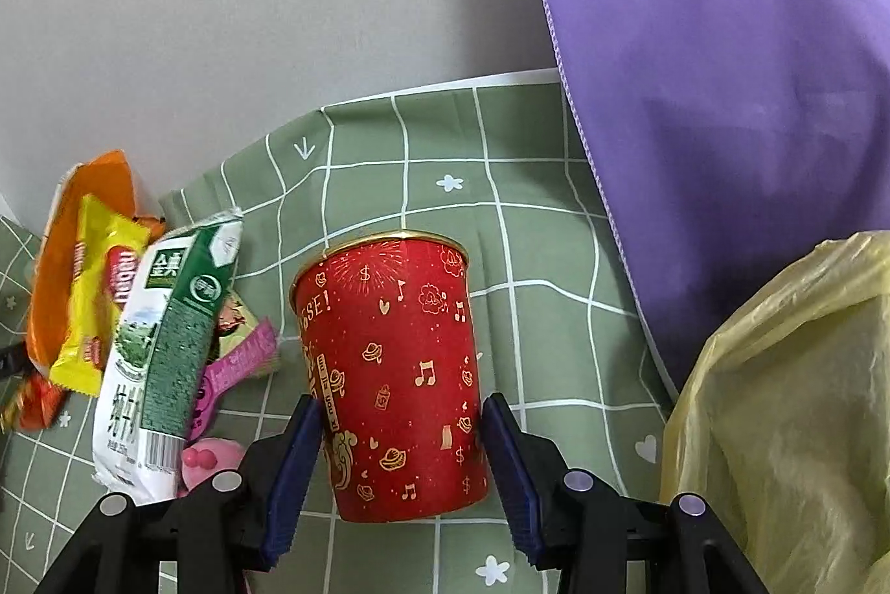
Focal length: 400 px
From the camera's point of view, which is nearer: the yellow wrapper at 110,242 or the red paper cup? Tell me briefly.
The red paper cup, I think.
Jaw opening for the red paper cup? (Unit: inches) Tell me briefly.
Around 2.0 inches across.
